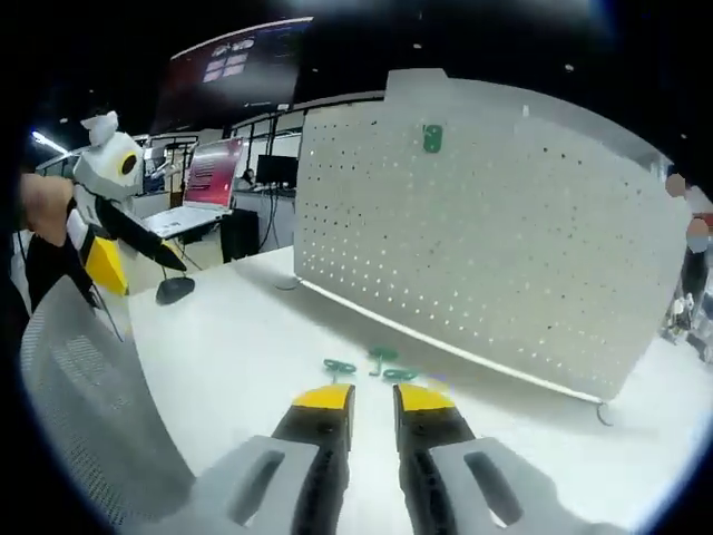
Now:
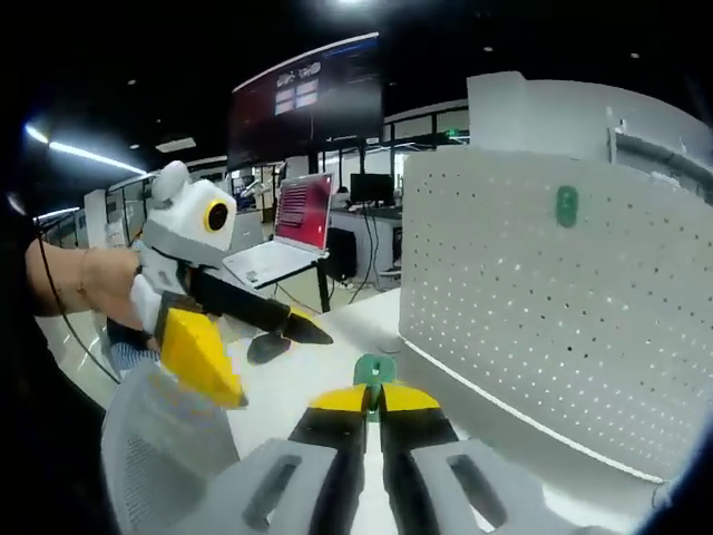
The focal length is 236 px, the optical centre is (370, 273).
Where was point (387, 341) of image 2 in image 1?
[282, 281]
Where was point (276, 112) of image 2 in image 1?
[205, 79]
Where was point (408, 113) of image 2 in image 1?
[323, 100]
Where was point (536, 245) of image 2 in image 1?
[406, 169]
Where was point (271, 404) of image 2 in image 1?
[177, 335]
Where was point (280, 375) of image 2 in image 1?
[185, 312]
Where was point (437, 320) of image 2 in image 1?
[326, 250]
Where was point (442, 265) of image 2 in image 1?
[329, 198]
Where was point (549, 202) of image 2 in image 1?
[418, 136]
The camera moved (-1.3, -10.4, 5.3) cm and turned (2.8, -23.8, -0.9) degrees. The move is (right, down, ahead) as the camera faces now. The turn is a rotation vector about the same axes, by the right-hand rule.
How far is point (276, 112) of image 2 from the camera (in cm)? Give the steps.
In image 1: (205, 79)
Lens distortion: too large to triangulate
Depth ≈ 55.8 cm
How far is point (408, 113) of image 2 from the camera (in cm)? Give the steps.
In image 1: (323, 100)
Lens distortion: too large to triangulate
Depth ≈ 361.8 cm
